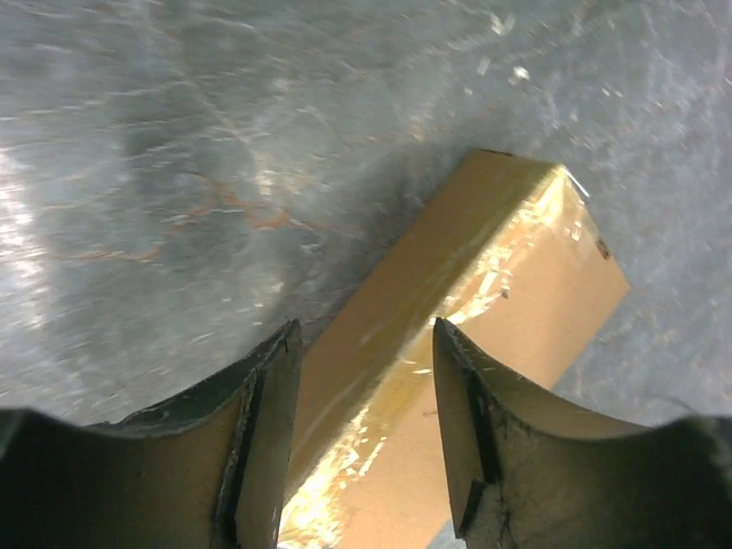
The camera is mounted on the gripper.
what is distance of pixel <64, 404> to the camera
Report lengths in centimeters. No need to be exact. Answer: 16 cm
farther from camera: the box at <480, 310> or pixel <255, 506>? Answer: the box at <480, 310>
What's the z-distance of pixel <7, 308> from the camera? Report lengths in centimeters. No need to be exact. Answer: 15 cm
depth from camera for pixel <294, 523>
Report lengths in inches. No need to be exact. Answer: 7 in
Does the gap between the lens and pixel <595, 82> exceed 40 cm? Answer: nope
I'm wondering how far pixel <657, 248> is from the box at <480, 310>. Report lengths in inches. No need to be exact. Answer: 8 in
